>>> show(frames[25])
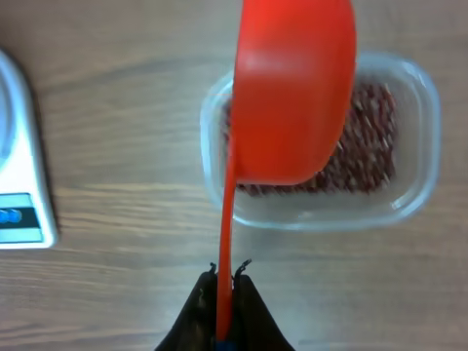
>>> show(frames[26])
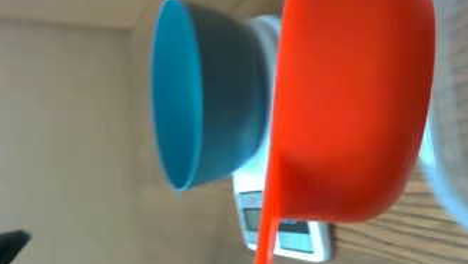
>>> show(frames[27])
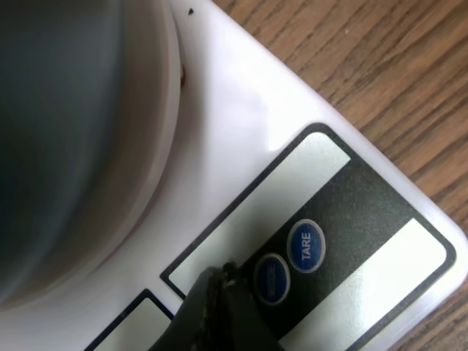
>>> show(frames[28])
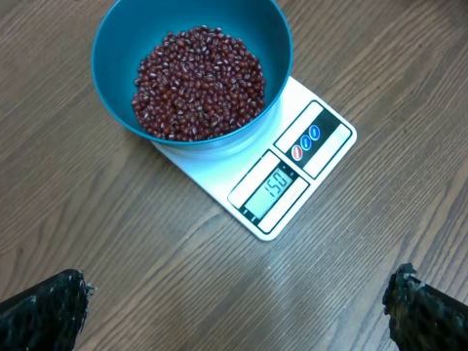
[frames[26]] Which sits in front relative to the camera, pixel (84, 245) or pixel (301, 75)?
pixel (301, 75)

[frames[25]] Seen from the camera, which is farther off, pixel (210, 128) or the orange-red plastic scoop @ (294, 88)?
pixel (210, 128)

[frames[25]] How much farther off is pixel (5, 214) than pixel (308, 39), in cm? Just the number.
22.9

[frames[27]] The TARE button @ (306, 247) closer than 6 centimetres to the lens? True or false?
False.

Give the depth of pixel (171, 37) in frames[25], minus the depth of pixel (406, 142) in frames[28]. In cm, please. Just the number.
-5.4

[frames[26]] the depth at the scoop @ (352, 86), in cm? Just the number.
9.1

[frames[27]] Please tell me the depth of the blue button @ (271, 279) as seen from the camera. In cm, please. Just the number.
9.4

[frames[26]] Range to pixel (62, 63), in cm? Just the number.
113.8

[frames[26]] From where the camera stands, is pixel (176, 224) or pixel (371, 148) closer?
pixel (371, 148)

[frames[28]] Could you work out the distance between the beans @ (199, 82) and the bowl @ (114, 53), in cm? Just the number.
8.0

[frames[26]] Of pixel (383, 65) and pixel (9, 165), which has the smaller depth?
pixel (383, 65)

